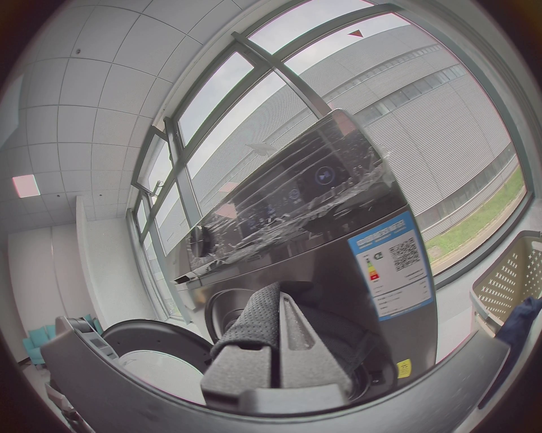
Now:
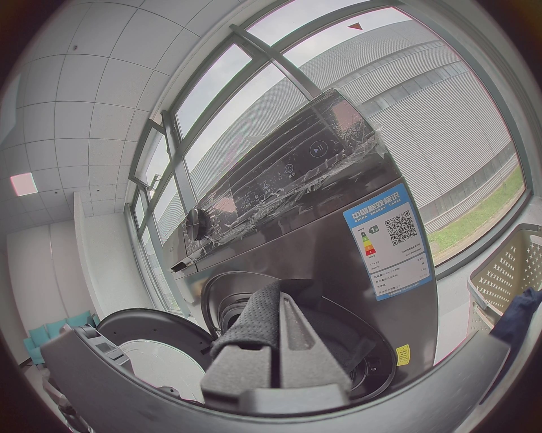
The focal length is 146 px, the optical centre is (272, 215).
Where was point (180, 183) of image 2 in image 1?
[182, 189]
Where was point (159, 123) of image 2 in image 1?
[162, 129]
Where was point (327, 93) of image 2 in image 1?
[332, 114]
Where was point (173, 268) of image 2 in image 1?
[176, 280]
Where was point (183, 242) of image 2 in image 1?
[187, 255]
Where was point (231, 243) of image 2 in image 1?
[236, 264]
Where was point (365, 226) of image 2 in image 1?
[370, 252]
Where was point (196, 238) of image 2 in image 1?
[200, 255]
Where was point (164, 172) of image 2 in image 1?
[167, 178]
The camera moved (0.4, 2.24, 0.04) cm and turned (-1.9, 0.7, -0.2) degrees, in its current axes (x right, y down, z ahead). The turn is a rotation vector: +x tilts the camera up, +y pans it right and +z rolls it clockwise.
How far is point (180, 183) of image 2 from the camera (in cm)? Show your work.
Match in image 1: (182, 189)
Lens distortion: too large to triangulate
Depth ~ 139.3 cm
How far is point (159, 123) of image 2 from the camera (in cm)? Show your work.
Match in image 1: (162, 129)
Lens distortion: too large to triangulate
Depth ~ 162.6 cm
